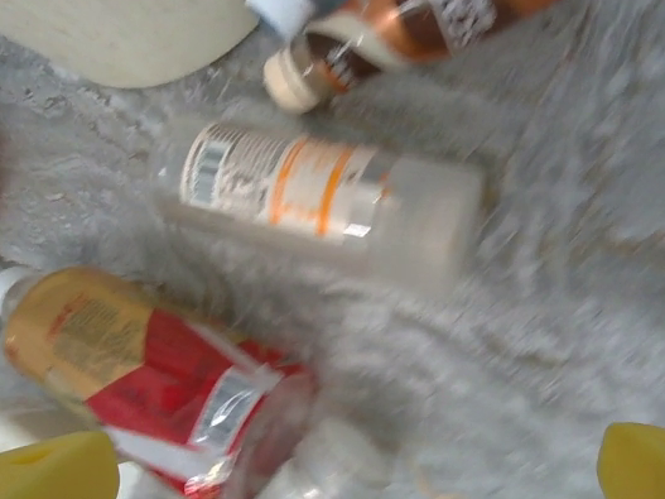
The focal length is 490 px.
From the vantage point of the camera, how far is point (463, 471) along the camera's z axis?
0.22 m

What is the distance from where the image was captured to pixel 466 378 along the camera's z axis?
0.22 metres

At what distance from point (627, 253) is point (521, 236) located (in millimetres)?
45

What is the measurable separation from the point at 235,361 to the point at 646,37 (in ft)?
0.78

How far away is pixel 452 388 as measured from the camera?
22.5cm

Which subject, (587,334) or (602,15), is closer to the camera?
(587,334)

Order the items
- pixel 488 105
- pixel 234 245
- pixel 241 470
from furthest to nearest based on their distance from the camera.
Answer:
pixel 234 245 → pixel 488 105 → pixel 241 470

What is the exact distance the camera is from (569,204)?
0.728 ft

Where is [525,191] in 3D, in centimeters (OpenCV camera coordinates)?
(9.1, -2.7, 23.0)

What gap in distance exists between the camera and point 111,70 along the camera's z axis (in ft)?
0.97

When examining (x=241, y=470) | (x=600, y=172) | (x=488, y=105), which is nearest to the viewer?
(x=241, y=470)

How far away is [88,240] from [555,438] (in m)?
0.28

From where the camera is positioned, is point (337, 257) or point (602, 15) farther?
point (602, 15)

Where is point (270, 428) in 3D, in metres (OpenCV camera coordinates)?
(-0.026, 0.076, 0.209)

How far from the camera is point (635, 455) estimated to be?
80 millimetres

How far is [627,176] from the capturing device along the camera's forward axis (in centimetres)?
21.6

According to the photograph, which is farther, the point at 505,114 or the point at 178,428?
the point at 505,114

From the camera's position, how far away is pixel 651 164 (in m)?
0.21

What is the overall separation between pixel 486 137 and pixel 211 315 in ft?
0.57

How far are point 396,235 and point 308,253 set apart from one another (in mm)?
45

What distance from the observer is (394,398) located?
233 millimetres

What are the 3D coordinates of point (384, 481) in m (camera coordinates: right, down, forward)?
(0.021, 0.095, 0.198)

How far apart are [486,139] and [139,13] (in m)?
0.18
